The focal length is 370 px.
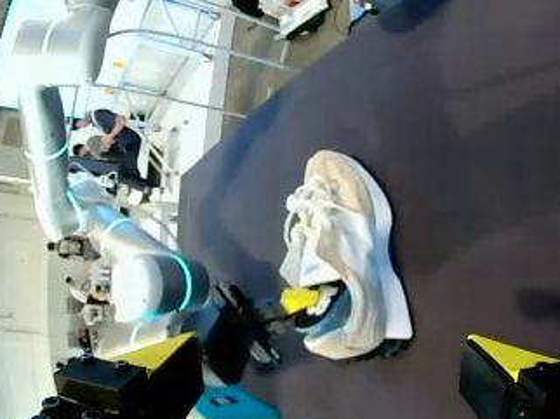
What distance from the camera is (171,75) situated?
398.9 cm

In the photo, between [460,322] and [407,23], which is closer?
[460,322]

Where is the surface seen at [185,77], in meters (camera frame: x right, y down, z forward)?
(-1.113, -1.484, 3.920)

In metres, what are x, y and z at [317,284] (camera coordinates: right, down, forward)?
(0.042, 0.085, 0.413)

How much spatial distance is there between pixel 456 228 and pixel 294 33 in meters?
2.243

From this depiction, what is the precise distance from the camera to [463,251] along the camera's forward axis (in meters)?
0.360

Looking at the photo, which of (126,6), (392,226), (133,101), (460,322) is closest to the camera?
(460,322)

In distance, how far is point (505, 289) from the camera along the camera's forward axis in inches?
12.21

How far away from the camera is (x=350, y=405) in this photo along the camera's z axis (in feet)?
1.558

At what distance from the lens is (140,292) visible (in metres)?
0.485

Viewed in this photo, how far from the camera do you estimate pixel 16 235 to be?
5933 mm

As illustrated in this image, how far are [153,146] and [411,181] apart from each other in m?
4.042

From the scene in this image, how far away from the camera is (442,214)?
38.9 centimetres

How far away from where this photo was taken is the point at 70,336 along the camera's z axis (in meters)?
6.588

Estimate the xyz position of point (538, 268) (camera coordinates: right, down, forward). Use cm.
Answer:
(24.2, 5.8, 28.3)

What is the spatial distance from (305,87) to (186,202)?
2.242 feet

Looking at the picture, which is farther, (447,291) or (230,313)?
(230,313)

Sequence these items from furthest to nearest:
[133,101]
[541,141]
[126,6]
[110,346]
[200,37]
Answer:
[133,101]
[200,37]
[126,6]
[110,346]
[541,141]

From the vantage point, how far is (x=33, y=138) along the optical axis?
0.556 meters

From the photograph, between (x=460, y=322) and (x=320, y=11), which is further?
(x=320, y=11)

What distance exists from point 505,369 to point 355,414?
474mm

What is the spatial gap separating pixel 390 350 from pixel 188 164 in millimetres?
3214

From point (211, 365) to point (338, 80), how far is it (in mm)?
473
